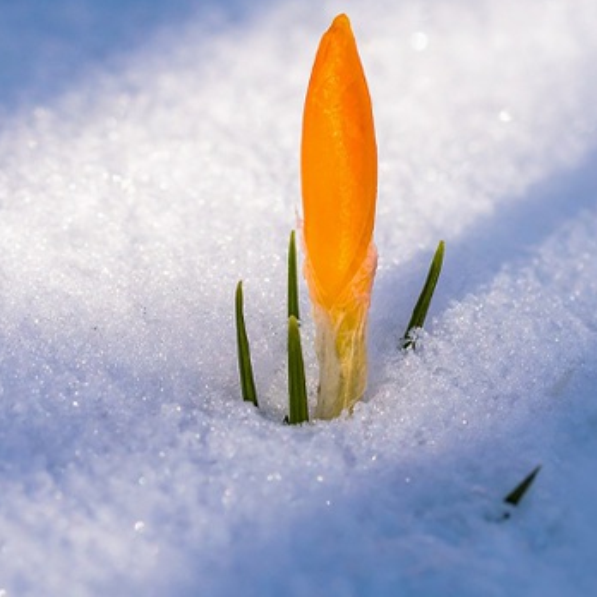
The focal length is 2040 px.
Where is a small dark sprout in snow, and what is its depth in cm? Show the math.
Location: (424, 301)
Edges: (405, 349), (443, 241)
Size in pixels = √((443 - 405)² + (349 - 241)²) = 114 px
Real size ≈ 1.8 cm
Depth = focal length · real size / size in pixels = 2040 · 1.8 / 114 = 32.2 cm
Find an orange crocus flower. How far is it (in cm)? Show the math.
Location: (340, 217)
Edges: (337, 18), (337, 416)
Size in pixels = 416 - 18 = 398 px
Real size ≈ 5.8 cm
Depth = focal length · real size / size in pixels = 2040 · 5.8 / 398 = 29.7 cm
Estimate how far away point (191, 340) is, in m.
0.332
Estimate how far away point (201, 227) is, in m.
0.355
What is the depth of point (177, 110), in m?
0.372
